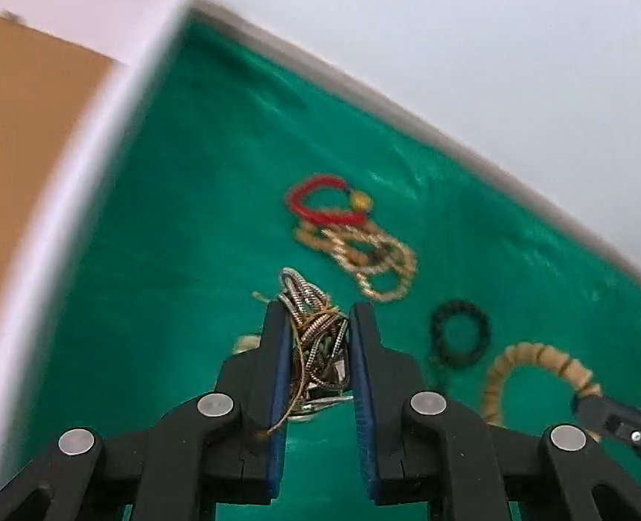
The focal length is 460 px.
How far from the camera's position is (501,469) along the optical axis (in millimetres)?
71

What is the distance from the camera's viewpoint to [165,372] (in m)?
0.288

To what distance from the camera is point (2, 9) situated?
11.17 inches

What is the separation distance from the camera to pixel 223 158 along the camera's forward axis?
1.194 ft

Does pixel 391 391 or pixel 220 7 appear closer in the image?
pixel 391 391

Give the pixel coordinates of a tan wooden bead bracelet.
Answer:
[531, 357]

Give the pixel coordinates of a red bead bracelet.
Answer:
(322,201)

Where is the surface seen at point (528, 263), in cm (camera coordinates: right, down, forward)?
(24.6, 0.8, 50.7)

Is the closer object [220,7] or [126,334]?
[126,334]

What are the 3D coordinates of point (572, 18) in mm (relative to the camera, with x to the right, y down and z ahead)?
(210, -192, 296)

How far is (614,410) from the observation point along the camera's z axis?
0.665 ft

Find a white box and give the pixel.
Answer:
[76, 181]

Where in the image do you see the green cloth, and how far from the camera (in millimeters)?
(200, 181), 347 millimeters

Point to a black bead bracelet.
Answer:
(460, 336)

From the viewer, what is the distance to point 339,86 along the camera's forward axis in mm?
399

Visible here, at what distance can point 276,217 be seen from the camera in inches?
14.55

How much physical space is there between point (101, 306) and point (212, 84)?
0.218 m

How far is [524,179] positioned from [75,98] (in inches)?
18.07

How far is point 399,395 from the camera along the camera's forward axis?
0.295 ft

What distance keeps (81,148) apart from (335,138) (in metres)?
0.254

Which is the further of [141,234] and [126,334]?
[141,234]

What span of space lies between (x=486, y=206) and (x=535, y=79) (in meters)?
0.152
